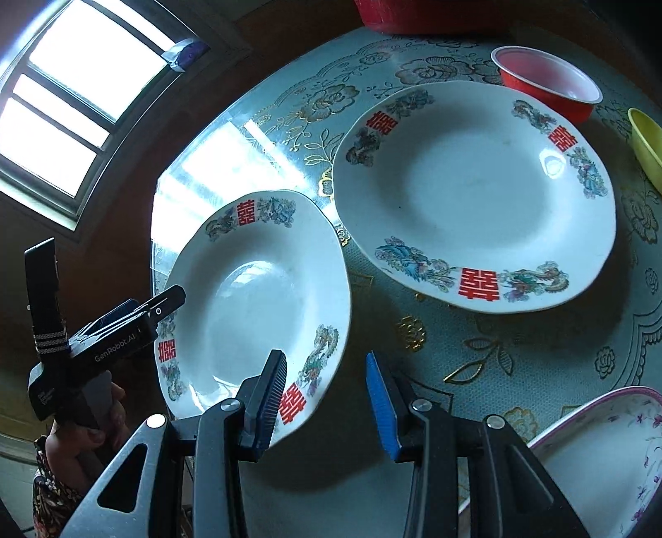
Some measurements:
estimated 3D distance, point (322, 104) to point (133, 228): 1.295 m.
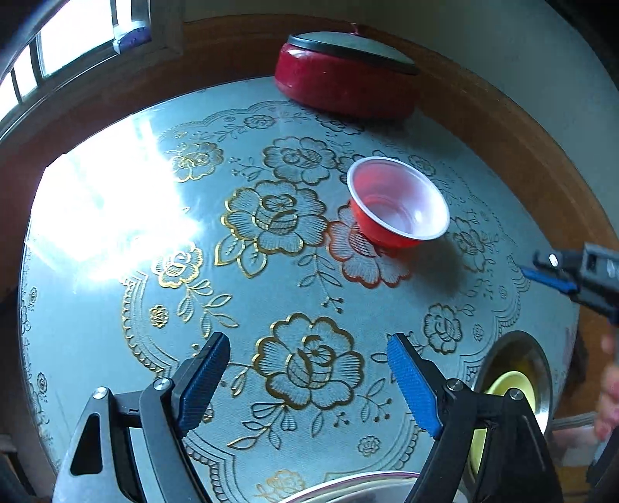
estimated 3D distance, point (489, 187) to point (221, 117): 0.556 m.
